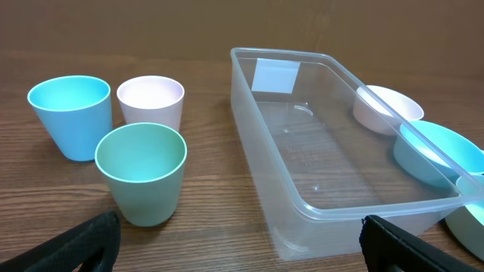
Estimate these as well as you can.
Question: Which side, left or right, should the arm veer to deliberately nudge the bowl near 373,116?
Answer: right

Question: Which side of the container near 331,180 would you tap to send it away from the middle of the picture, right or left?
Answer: left

